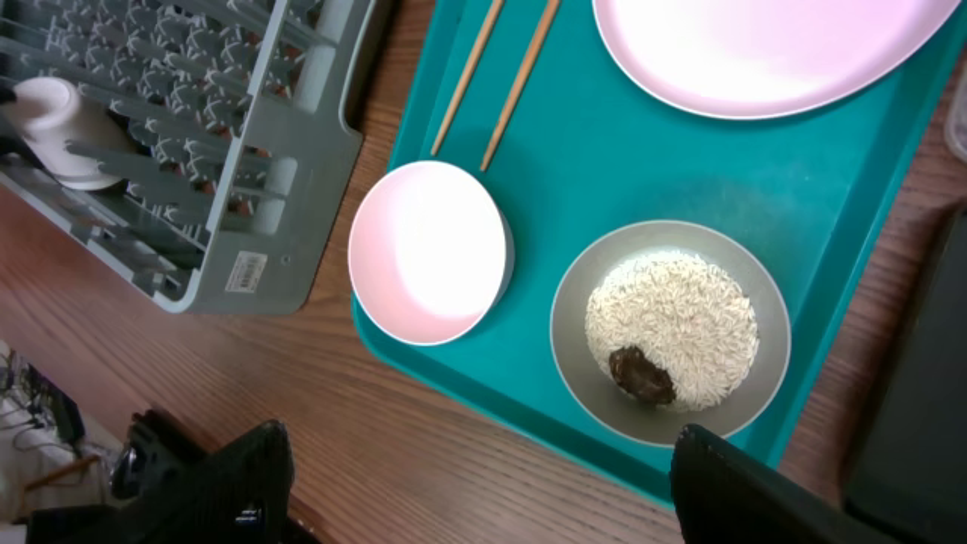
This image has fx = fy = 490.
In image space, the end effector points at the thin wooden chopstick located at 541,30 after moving up.
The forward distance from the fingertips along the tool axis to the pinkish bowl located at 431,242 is 10.4 in.
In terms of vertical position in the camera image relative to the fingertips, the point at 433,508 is further down.
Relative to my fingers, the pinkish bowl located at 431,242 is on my left.
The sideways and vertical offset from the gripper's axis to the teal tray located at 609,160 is 3.2 in right and 0.2 in up.
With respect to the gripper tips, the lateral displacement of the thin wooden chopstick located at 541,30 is 1.6 in right.
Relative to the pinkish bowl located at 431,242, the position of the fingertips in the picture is lower.
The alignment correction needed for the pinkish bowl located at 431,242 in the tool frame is 1.4 in left and 2.3 in down.
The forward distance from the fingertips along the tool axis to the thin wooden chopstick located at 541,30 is 11.7 in.
